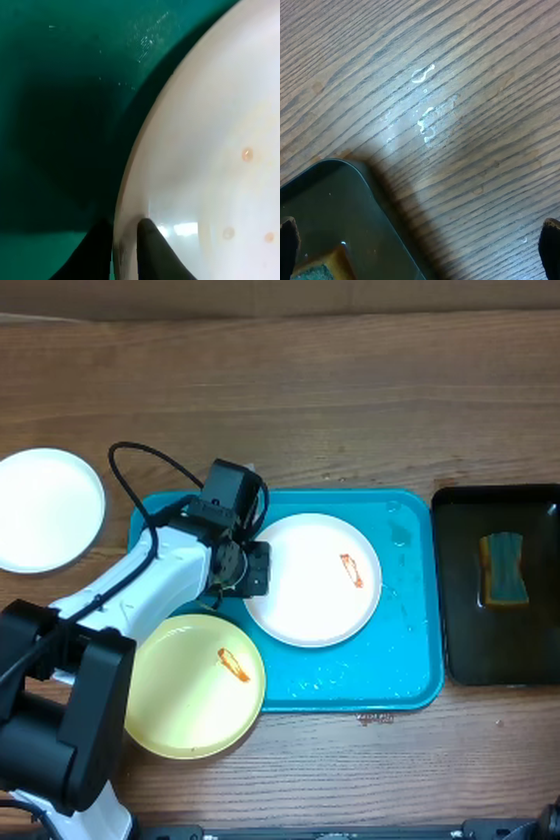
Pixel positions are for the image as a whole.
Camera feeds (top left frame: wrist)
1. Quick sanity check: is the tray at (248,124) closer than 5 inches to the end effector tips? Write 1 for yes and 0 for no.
1
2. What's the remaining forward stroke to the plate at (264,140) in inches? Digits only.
0.7
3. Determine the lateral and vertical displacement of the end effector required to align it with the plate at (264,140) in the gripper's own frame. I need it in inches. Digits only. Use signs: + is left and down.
-2.2, -1.1
